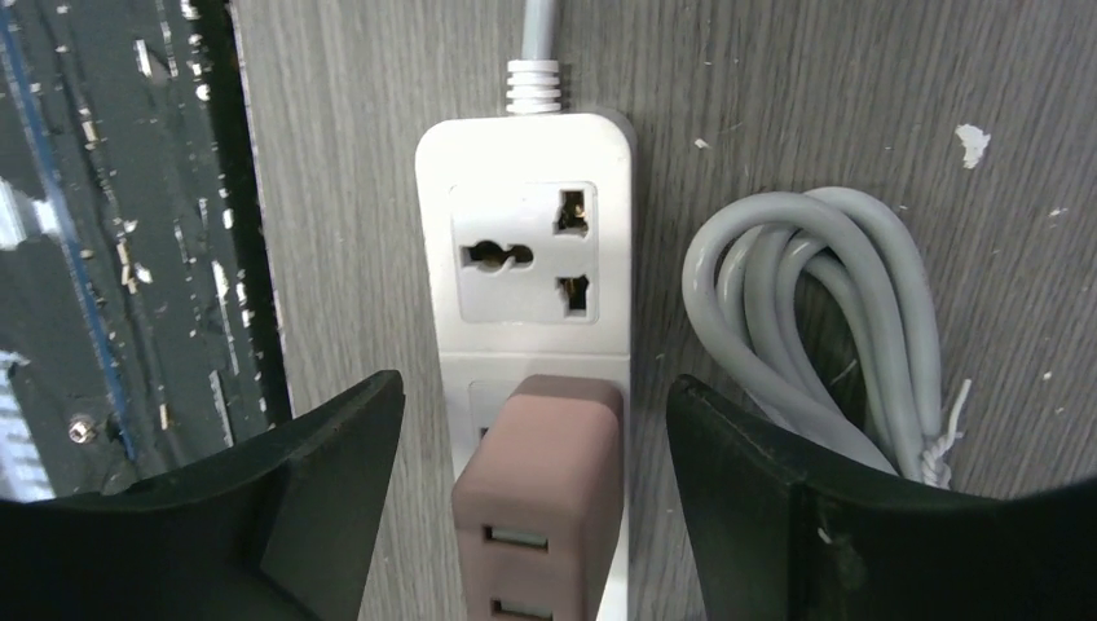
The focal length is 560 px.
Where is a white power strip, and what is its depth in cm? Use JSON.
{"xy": [523, 177], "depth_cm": 12.3}
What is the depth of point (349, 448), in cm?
11.0
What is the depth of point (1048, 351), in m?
0.146
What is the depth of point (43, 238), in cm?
18.5
